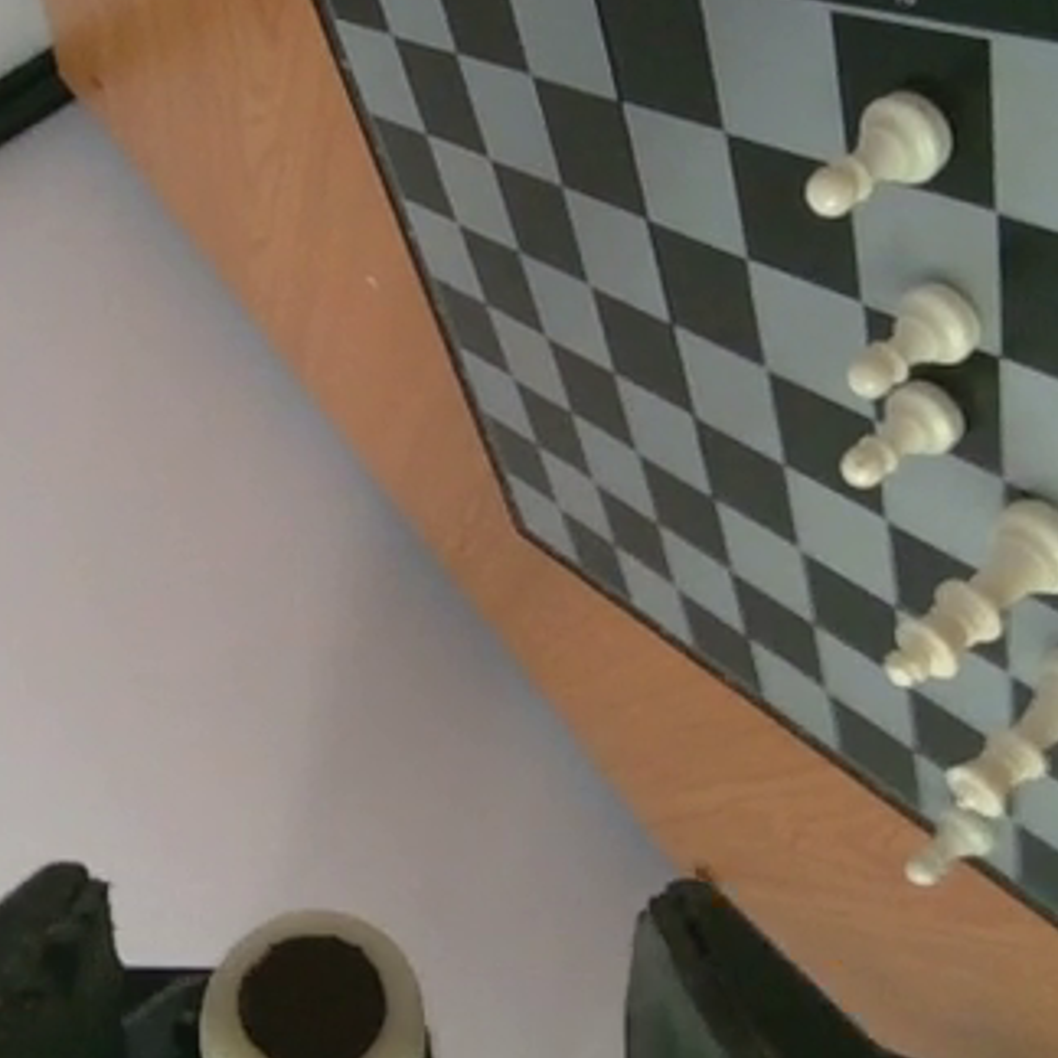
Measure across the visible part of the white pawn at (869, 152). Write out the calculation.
Real size ~ 2.3 cm
Endpoints: (811, 176), (947, 121)
Apparent size = sqrt((947 - 811)**2 + (176 - 121)**2) = 147 px
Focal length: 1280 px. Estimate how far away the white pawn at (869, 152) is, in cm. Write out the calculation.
Distance from the camera = focal length * real size / apparent size = 1280 * 2.3 / 147 = 20.0 cm
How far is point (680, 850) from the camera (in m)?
0.69
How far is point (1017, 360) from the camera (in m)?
0.23
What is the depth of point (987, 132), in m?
0.20
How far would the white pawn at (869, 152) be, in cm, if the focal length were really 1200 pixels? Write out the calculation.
Distance from the camera = focal length * real size / apparent size = 1200 * 2.3 / 147 = 18.8 cm
